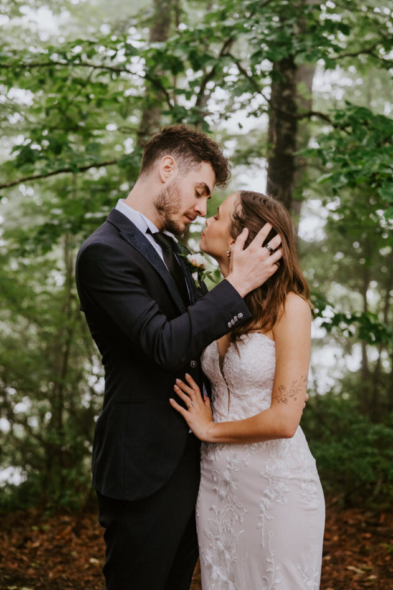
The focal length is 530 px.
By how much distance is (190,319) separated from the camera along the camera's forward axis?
2.07 meters

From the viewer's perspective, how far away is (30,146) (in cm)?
446

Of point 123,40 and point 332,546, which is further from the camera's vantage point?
point 332,546

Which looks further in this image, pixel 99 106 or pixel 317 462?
pixel 317 462

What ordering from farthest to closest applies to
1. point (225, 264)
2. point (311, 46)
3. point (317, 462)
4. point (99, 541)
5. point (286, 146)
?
point (317, 462), point (99, 541), point (286, 146), point (311, 46), point (225, 264)

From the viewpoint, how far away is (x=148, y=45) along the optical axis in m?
4.20

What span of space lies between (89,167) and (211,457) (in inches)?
121

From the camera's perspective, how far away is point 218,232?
2.63 m

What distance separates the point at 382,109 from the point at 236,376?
10.1m

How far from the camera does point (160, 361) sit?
2054 mm

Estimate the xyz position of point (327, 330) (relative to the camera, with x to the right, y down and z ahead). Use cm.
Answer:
(108, 30, 439)

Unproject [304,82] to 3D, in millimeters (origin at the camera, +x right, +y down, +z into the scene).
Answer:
(1568, -3086, 7685)

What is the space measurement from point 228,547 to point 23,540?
13.7 feet

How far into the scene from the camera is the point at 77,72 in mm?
5078

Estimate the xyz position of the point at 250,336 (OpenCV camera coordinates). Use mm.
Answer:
(249, 192, 2474)

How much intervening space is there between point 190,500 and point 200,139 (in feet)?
5.67

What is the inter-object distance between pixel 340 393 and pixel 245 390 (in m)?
6.47

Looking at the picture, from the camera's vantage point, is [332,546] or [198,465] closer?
[198,465]

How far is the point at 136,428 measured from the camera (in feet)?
7.40

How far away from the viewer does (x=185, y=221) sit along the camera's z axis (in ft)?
8.57

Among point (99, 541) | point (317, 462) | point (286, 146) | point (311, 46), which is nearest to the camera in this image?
point (311, 46)

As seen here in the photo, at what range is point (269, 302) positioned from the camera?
245 cm

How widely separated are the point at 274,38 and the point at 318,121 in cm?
447
